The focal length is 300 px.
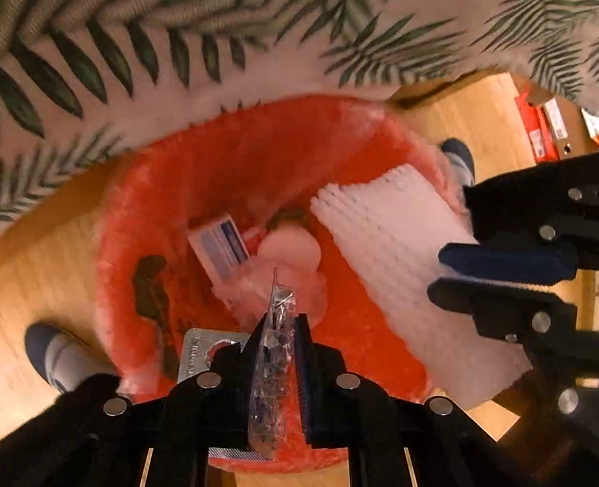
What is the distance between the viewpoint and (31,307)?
1.169 feet

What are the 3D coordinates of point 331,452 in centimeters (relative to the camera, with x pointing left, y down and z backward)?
(-3.1, 17.6, -21.0)

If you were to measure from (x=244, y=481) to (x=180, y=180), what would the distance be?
1.939 ft

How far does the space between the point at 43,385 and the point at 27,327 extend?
11.6cm

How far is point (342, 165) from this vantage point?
25.5 centimetres

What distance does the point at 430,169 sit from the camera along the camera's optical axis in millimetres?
215

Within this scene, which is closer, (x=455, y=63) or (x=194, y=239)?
(x=455, y=63)

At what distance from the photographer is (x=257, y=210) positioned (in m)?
0.39

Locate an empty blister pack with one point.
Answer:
(271, 365)

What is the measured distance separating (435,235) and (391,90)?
103mm

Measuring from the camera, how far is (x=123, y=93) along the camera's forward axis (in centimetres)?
8.8

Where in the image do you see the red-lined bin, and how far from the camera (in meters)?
[191, 163], 0.199 meters

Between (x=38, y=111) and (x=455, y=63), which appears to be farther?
(x=455, y=63)

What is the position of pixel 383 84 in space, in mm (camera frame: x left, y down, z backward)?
(-53, -97, -161)

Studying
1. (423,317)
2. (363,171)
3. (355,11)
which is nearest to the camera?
(355,11)

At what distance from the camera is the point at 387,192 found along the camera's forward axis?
148 millimetres

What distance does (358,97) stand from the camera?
0.18m

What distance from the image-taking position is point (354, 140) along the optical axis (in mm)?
221

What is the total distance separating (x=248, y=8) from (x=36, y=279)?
0.53 m

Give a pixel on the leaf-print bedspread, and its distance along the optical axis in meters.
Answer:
(162, 7), 0.056 meters
